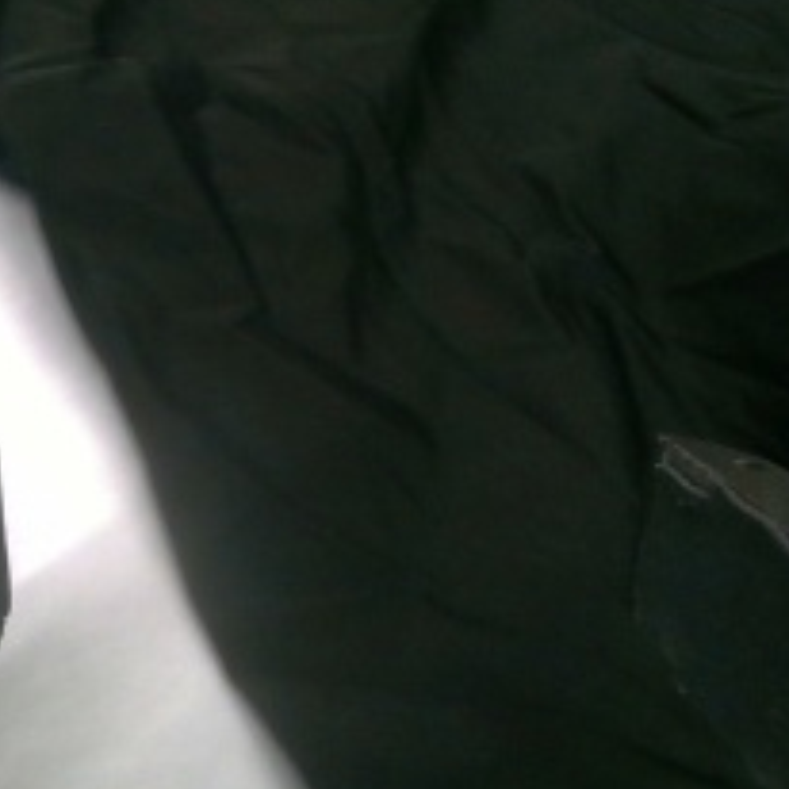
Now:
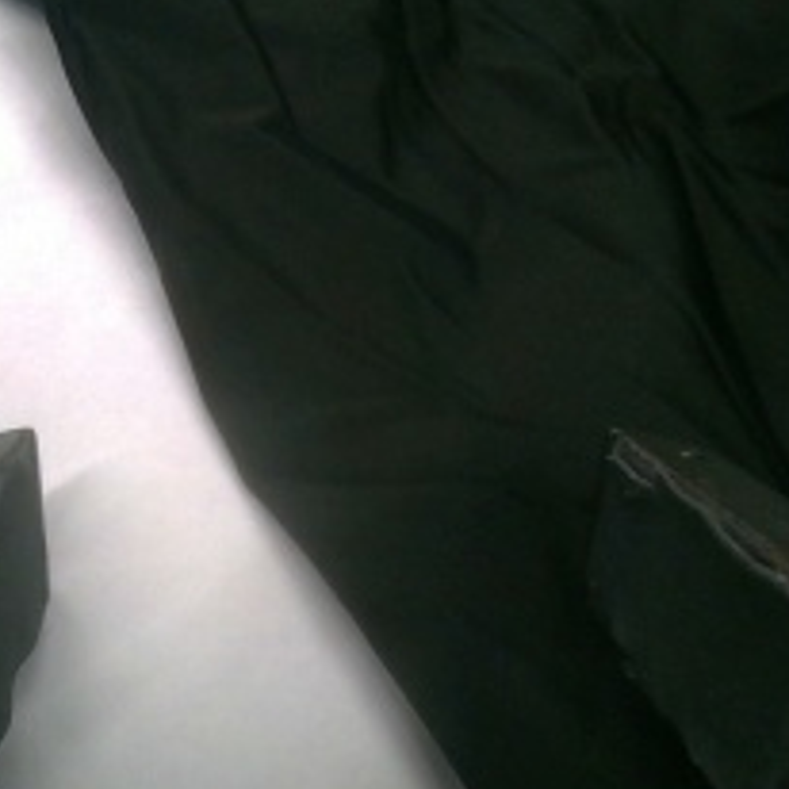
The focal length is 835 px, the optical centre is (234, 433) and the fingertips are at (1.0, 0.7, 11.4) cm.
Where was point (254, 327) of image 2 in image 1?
[230, 511]
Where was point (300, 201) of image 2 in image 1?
[272, 382]
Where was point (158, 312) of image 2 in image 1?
[143, 509]
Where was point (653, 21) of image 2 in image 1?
[593, 197]
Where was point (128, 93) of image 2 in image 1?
[113, 295]
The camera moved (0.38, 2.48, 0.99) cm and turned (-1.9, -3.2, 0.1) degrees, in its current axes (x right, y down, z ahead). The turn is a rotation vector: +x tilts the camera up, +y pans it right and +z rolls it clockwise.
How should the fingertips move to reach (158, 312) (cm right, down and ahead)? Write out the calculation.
Same point in image 1: (143, 509)
Lens distortion: small
Corrected for the turn = (143, 509) rotated by (1.9, 3.2, -0.1) degrees = (190, 481)
Parallax in y = 481 − 312 = 169 px
Pixels from centre = 481 − 433 = 48 px
Depth = (focal length × move down − pixels from centre × move ahead) ÷ parallax = (835 × 2.48 − 48 × 0.99) ÷ 169 = (2070.8 − 47.52) ÷ 169 = 2023.28 ÷ 169 = 12.0 cm
Right of the camera = (x − centre x) × depth ÷ focal length = (158 − 234) × 12.0 ÷ 835 = -1.1 cm
Down from the camera = (y − centre y) × depth ÷ focal length = (312 − 433) × 12.0 ÷ 835 = -1.7 cm
Offset = (right, down, depth) − fingertips = (-1.1, -1.7, 12.0) − (1.0, 0.7, 11.4) = (-2.1, -2.4, 0.6) cm
Would the fingertips close on that exact spot? no
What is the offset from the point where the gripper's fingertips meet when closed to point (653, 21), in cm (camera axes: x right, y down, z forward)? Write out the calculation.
Same point in image 1: (593, 197)
Lens distortion: small
Corrected for the turn = (593, 197) rotated by (1.9, 3.2, -0.1) degrees = (653, 159)
Parallax in y = 159 − 21 = 138 px
Pixels from centre = 159 − 433 = -274 px
Depth = (focal length × move down − pixels from centre × move ahead) ÷ parallax = (835 × 2.48 − (-274) × 0.99) ÷ 138 = (2070.8 − (-271.26)) ÷ 138 = 2342.06 ÷ 138 = 17.0 cm
Right of the camera = (x − centre x) × depth ÷ focal length = (653 − 234) × 17.0 ÷ 835 = 8.5 cm
Down from the camera = (y − centre y) × depth ÷ focal length = (21 − 433) × 17.0 ÷ 835 = -8.4 cm
Offset = (right, down, depth) − fingertips = (8.5, -8.4, 17.0) − (1.0, 0.7, 11.4) = (7.5, -9.1, 5.6) cm
Would the fingertips close on that exact spot? no
